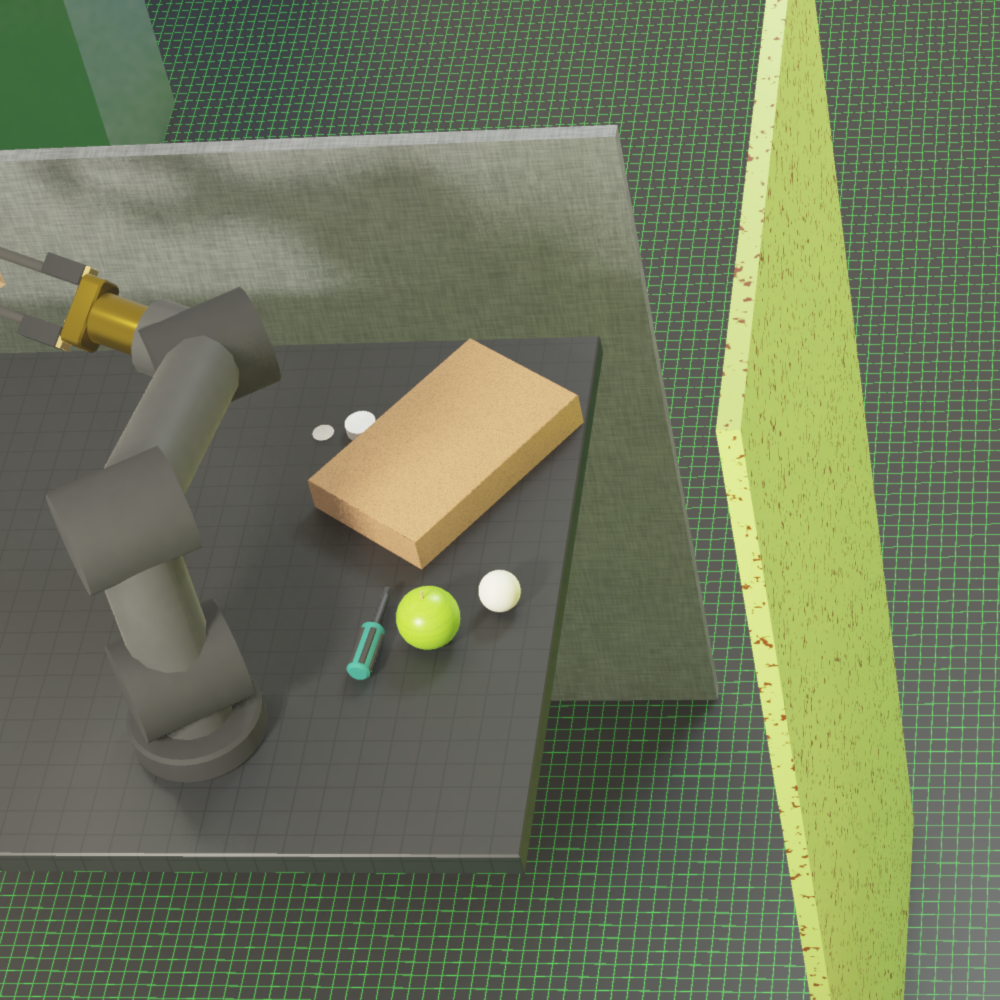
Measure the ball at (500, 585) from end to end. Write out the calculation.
True size ≈ 4.2 cm
Edge pixels: (500, 570), (500, 611)
Size in the image = 611 - 570 = 41 px
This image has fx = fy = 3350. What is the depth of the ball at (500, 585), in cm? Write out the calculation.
Depth = focal length · true size / size in the image = 3350 · 4.2 / 41 = 343.2 cm
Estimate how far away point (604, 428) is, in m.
4.121
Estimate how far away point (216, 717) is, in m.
3.343
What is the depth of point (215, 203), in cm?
392.5
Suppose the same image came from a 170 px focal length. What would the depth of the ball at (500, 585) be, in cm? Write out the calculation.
Depth = focal length · true size / size in the image = 170 · 4.2 / 41 = 17.4 cm
